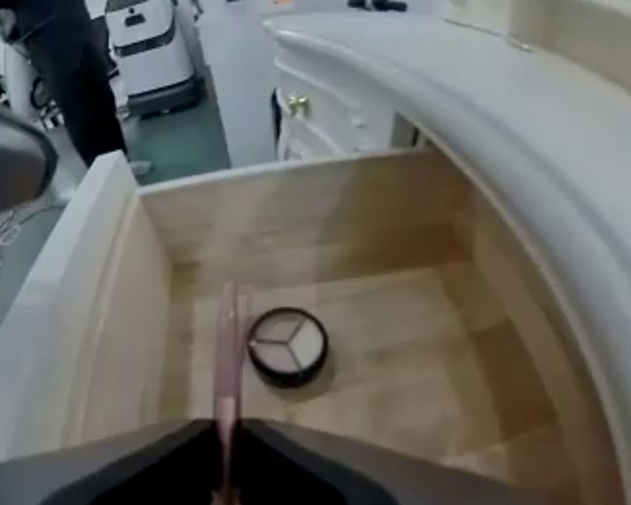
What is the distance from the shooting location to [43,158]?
61 millimetres

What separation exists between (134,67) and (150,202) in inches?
101.38

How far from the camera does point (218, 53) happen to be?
3.185 ft

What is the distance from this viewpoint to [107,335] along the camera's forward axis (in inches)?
4.51

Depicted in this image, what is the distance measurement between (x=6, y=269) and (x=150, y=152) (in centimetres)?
122.2

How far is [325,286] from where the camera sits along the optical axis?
22.6 centimetres

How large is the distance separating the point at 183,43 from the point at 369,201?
2.615 m

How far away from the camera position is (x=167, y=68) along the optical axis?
6.429 ft

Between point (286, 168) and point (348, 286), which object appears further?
point (348, 286)

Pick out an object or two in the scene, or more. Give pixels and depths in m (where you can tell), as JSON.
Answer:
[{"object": "thin pink makeup stick", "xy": [224, 344]}, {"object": "round compact", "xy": [286, 344], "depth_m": 0.177}]

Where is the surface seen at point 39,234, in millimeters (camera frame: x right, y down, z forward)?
(-1663, -148, 1279)

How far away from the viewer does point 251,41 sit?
97.0 centimetres

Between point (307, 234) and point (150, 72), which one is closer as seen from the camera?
point (307, 234)

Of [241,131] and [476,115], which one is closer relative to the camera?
[476,115]

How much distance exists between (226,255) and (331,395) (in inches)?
5.11

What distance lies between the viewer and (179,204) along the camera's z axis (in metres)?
0.188

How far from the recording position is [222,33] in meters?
0.924

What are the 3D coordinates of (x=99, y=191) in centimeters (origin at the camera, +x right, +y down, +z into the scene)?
(-12.0, -3.8, 13.6)
